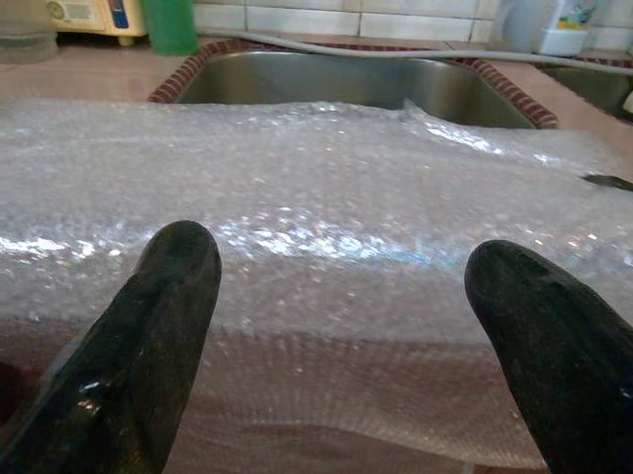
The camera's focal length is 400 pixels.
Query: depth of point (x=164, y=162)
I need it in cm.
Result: about 26.1 cm
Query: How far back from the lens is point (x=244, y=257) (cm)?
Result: about 21.2 cm
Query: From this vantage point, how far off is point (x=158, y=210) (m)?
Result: about 0.223 m
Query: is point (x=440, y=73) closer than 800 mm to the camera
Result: yes
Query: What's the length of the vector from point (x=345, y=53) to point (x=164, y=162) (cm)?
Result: about 44.8 cm
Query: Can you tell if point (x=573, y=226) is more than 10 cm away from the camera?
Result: yes
